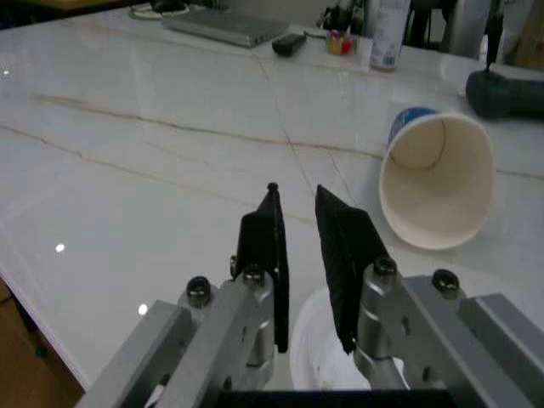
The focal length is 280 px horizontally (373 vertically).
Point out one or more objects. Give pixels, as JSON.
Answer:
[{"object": "white disc", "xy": [319, 353]}]

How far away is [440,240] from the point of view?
274mm
